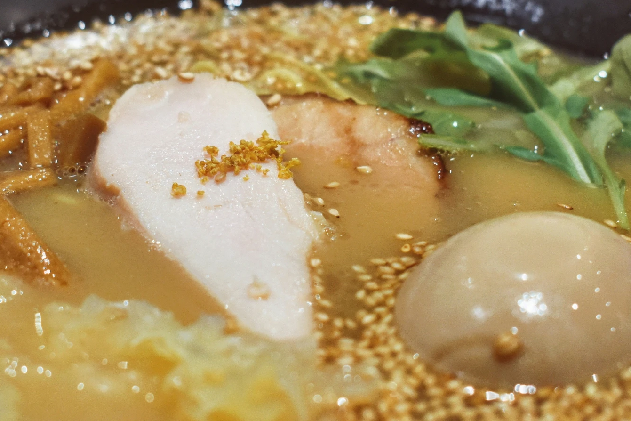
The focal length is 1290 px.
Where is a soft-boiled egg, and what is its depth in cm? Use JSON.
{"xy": [532, 300], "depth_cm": 21.2}
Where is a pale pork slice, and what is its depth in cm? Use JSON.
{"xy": [226, 213], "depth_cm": 24.7}
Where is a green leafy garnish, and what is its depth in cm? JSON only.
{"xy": [523, 91], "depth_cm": 27.8}
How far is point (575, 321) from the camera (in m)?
0.212
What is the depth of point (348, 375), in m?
0.213
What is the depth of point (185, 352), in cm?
21.1
